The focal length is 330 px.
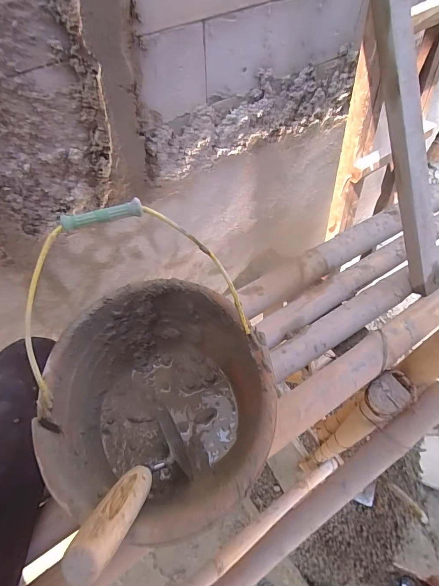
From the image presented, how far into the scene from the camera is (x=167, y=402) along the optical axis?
515mm

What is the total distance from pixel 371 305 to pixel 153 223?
68.0cm

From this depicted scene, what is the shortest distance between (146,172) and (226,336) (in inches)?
25.10

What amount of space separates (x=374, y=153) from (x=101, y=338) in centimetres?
113.7

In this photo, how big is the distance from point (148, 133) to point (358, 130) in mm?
686

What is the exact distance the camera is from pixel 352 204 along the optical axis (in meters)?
1.314

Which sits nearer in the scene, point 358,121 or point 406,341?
point 406,341

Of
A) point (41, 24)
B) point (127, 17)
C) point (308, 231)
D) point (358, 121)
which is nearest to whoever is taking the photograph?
point (41, 24)

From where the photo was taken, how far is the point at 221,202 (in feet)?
4.032

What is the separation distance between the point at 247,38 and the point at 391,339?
2.677ft

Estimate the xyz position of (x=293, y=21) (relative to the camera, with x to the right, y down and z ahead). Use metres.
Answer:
(0.203, -0.747, 0.901)

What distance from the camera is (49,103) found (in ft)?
2.208

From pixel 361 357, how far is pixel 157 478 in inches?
15.93

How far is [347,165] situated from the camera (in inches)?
46.70

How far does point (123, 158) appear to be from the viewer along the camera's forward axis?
84.8 cm

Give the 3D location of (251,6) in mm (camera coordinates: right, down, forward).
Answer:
(78, -700, 799)

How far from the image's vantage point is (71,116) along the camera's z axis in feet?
2.368

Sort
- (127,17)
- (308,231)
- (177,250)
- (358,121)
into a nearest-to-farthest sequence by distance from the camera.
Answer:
(127,17) < (358,121) < (177,250) < (308,231)

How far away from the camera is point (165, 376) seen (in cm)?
54.2

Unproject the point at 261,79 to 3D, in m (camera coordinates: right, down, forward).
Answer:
(0.121, -0.623, 0.962)

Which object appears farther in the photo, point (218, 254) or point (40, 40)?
point (218, 254)

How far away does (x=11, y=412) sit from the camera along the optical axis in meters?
0.476

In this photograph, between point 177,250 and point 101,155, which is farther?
point 177,250
